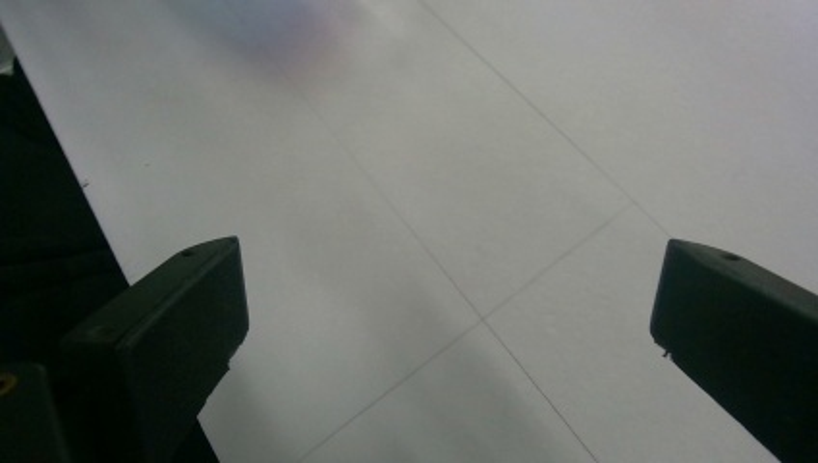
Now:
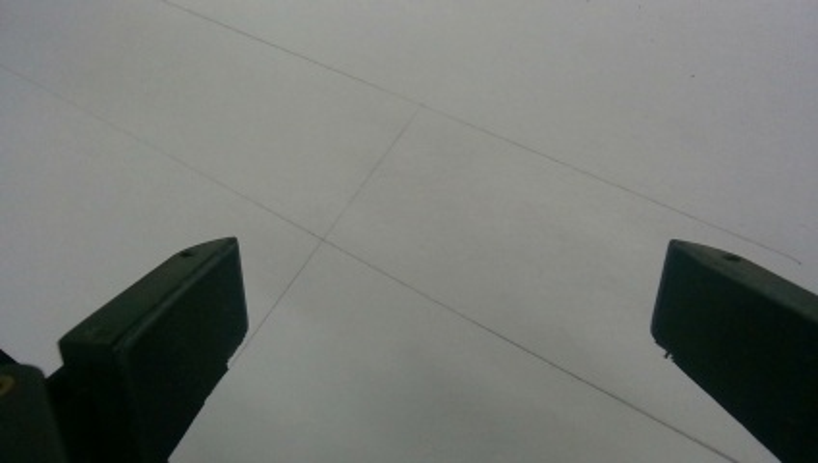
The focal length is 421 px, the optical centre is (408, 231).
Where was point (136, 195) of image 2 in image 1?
[302, 181]
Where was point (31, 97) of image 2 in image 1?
[233, 30]
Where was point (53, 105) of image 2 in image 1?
[250, 46]
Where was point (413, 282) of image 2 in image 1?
[565, 413]
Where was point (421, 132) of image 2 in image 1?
[623, 234]
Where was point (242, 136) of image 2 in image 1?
[427, 157]
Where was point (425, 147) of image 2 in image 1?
[622, 255]
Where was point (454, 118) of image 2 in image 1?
[665, 233]
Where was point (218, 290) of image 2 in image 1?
on the gripper
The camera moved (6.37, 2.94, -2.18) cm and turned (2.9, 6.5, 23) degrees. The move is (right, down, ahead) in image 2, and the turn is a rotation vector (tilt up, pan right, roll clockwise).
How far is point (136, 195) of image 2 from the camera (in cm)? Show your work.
In image 1: (302, 181)
Lens distortion: small
Without the rotation = (302, 181) rotated by (-2.9, -6.5, -23) degrees = (244, 257)
Disparity in x = 244 - 136 = 108 px
Pixels from centre = 244 - 408 = -164 px
Depth = (focal length * move right - pixels from centre * move ahead) / disparity = (421 * 6.37 - (-164) * (-2.18)) / 108 = (2681.77 - 357.52) / 108 = 2324.25 / 108 = 21.5 cm
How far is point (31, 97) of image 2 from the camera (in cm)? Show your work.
In image 1: (233, 30)
Lens distortion: small
Without the rotation = (233, 30) rotated by (-2.9, -6.5, -23) degrees = (114, 140)
Disparity in x = 114 - 31 = 83 px
Pixels from centre = 114 - 408 = -294 px
Depth = (focal length * move right - pixels from centre * move ahead) / disparity = (421 * 6.37 - (-294) * (-2.18)) / 83 = (2681.77 - 640.92) / 83 = 2040.85 / 83 = 24.6 cm
